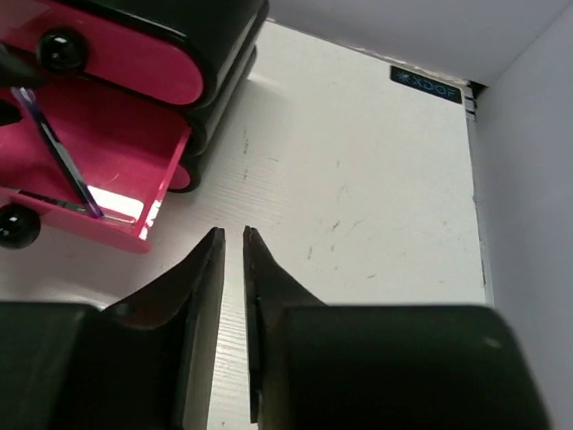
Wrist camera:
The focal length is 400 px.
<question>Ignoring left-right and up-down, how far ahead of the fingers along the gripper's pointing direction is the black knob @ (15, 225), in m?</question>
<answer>0.060 metres more.</answer>
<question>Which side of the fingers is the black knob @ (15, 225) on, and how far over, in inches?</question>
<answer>It comes to 5.7 inches to the left.</answer>
